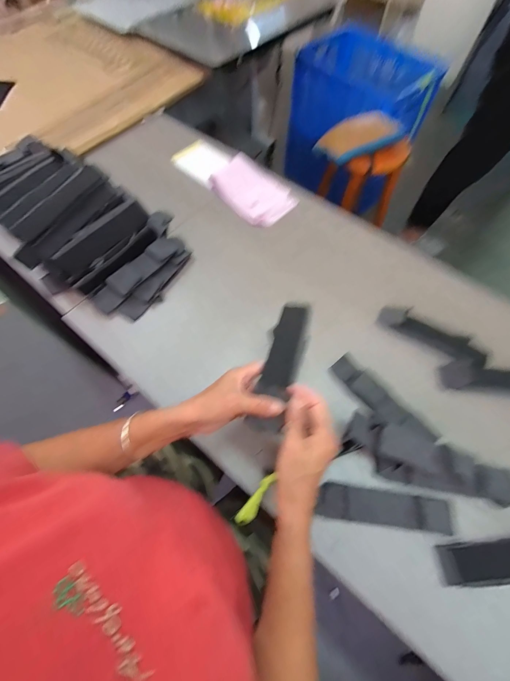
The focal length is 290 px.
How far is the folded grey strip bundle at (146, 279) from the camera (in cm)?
58.5
